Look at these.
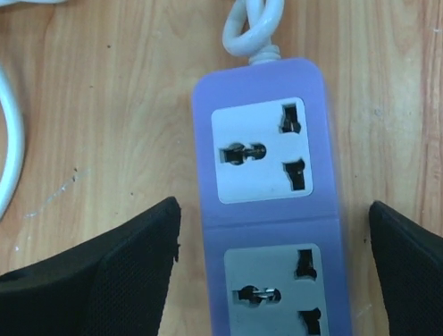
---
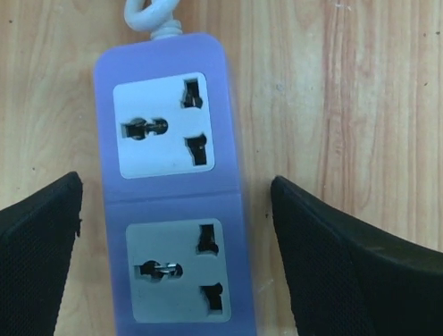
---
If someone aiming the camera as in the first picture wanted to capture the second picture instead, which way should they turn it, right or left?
right
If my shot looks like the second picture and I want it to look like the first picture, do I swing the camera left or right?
left
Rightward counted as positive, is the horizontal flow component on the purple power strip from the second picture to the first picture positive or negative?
positive
